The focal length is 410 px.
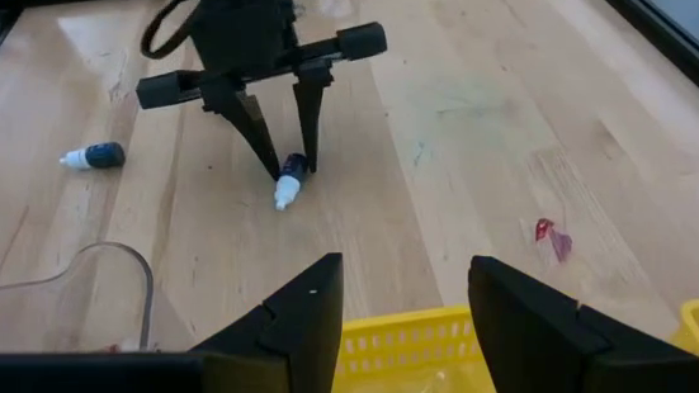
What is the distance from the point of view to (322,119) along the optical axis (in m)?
0.38

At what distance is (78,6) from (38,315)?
445mm

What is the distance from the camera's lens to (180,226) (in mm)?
319

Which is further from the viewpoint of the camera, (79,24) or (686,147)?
(79,24)

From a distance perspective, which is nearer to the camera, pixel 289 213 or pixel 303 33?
pixel 289 213

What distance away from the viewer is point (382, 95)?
0.40 metres

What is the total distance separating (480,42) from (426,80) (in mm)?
92

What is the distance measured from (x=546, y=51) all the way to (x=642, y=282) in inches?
10.59

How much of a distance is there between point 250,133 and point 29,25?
1.364 feet

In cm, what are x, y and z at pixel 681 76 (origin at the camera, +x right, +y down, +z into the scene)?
(33.0, -11.9, 39.1)

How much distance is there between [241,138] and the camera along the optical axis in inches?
14.75

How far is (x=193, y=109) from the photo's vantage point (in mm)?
403

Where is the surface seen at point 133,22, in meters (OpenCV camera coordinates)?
(-0.266, -0.215, 0.513)

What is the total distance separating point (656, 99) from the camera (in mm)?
373

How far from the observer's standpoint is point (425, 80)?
0.41 metres

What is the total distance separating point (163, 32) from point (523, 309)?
1.764 feet

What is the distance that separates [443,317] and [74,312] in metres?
0.25

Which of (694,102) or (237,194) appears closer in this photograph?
(237,194)

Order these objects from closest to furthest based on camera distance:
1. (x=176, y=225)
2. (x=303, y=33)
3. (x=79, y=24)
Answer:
(x=176, y=225)
(x=303, y=33)
(x=79, y=24)

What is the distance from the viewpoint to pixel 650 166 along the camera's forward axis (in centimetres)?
32.5

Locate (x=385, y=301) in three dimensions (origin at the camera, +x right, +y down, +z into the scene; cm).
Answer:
(2.4, 7.0, 27.2)

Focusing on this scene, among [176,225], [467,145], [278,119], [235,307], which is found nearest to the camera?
[235,307]

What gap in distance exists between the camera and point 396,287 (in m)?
0.28
